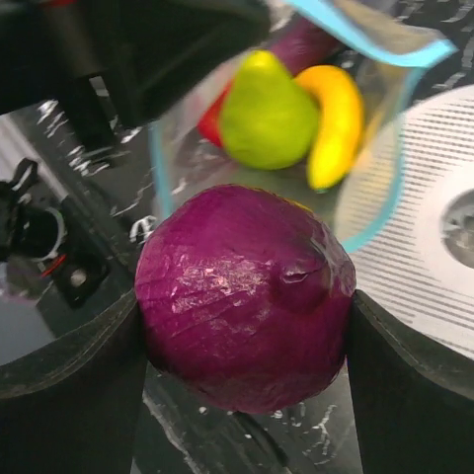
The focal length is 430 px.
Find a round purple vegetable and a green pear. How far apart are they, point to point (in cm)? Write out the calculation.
Round purple vegetable: at (247, 278), depth ≈ 10.6 cm
Green pear: at (268, 123), depth ≈ 30.6 cm
Offset in the image plane ≈ 9.4 cm
Depth offset = 30.6 − 10.6 = 20.0 cm
Total distance = √(offset in the image plane² + depth offset²) = √(9.4² + 20.0²) = 22.1 cm
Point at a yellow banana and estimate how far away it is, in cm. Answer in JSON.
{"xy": [326, 81], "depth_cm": 33.1}
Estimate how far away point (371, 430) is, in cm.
10.7
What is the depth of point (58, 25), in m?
0.112
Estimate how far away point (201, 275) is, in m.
0.109
